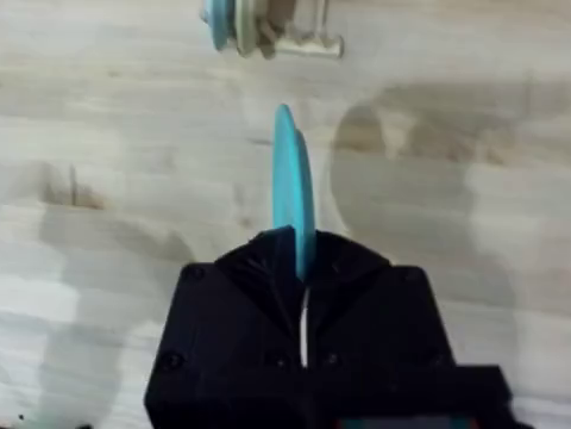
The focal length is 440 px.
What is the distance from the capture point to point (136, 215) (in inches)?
18.96

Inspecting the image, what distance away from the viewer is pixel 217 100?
44.6cm

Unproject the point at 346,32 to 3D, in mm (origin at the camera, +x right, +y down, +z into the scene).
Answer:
(59, -174, 413)

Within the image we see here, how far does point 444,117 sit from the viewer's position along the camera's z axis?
0.408 meters

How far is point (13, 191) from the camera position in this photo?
1.659 ft

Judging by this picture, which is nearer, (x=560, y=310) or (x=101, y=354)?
(x=560, y=310)

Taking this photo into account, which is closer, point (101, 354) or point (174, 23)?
point (174, 23)

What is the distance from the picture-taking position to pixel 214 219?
466 mm

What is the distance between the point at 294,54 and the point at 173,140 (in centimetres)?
15.4

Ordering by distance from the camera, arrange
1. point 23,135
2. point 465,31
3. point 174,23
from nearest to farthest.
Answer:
point 465,31, point 174,23, point 23,135

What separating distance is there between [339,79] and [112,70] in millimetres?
240

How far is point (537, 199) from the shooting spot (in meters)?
0.403

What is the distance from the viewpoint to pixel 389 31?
0.406 m

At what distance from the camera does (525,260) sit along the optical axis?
413 millimetres

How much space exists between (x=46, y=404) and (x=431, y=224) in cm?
49.9

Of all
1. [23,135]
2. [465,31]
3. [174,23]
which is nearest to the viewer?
[465,31]

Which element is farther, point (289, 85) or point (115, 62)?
point (115, 62)

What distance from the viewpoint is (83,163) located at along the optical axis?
48.4 centimetres

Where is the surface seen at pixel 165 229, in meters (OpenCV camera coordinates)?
(-0.130, 0.016, 0.478)

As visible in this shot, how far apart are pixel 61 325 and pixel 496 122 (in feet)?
1.714

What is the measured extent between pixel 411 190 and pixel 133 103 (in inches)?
11.85

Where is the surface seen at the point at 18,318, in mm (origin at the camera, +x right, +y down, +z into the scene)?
(-317, 124, 529)

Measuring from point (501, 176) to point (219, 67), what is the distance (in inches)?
11.66
